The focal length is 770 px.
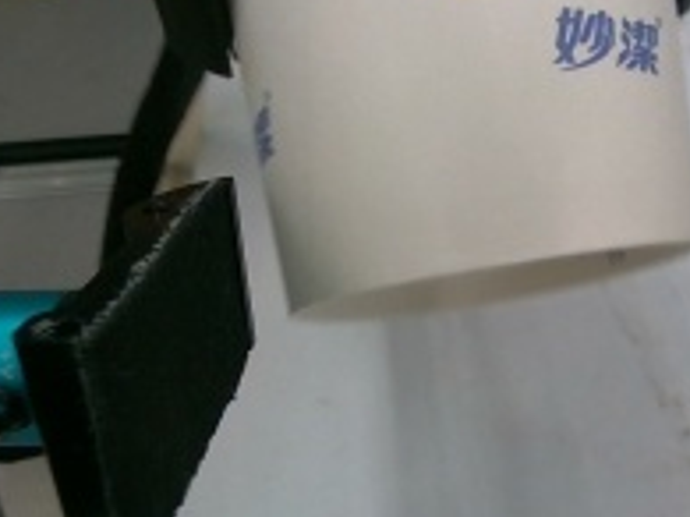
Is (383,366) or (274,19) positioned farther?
(383,366)

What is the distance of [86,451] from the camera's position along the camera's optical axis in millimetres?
74

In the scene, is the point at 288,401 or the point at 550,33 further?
the point at 288,401

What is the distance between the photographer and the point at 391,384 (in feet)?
0.754

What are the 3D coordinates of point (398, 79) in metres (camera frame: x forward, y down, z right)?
(0.103, -0.024, 0.007)

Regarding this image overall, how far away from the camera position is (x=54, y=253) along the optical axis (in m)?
1.214

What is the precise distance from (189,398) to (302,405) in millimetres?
140

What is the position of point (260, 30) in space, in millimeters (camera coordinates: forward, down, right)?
(115, -33, -12)

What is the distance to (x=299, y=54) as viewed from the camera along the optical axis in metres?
0.110

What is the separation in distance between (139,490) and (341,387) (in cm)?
15.4

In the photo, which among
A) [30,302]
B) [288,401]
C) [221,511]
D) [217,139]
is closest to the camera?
[30,302]

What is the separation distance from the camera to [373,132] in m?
0.105

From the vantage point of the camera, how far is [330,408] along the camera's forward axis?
226mm

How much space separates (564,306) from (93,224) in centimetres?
110.4

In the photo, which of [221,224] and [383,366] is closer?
[221,224]

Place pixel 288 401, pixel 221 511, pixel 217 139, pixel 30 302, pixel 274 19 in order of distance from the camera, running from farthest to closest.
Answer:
pixel 217 139
pixel 288 401
pixel 221 511
pixel 274 19
pixel 30 302

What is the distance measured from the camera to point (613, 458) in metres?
0.199

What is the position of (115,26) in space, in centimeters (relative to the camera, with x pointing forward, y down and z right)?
(178.5, -50.8, -49.3)

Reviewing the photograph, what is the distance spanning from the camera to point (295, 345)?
248 mm

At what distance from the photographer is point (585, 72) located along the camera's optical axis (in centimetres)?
10.1

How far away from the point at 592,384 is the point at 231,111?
0.700 ft

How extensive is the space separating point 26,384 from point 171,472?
0.065 ft
